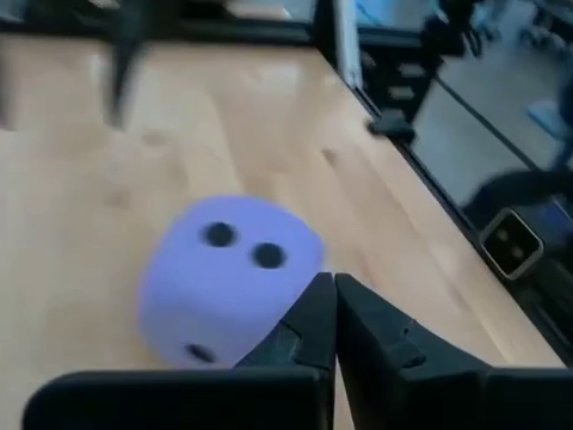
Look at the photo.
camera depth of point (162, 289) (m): 0.176
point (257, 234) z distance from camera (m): 0.198
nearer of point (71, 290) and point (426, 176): point (71, 290)
